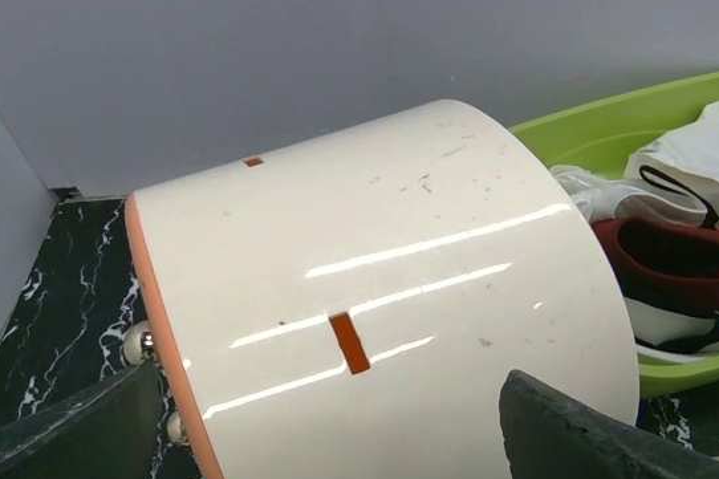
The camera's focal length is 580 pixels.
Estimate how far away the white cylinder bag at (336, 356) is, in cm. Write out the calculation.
True span ≈ 16.7 cm
Edges: (185, 432), (591, 229)
Span in the image = √((591 - 185)² + (432 - 229)²) = 454 px
Depth = focal length · true span / span in the image = 580 · 16.7 / 454 = 21.3 cm
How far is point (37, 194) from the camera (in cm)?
64.9
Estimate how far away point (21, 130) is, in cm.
60.6
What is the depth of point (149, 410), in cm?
14.3
